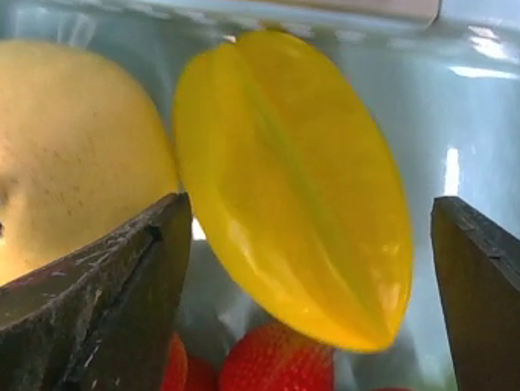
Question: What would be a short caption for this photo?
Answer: Gripper reaching for a star fruit

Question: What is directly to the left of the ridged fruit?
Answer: A round, pale yellow fruit

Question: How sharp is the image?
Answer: Somewhat soft and blurry

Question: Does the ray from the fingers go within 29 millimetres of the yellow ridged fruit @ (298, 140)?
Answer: Yes.

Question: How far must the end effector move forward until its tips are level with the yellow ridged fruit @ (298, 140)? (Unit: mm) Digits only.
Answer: 10

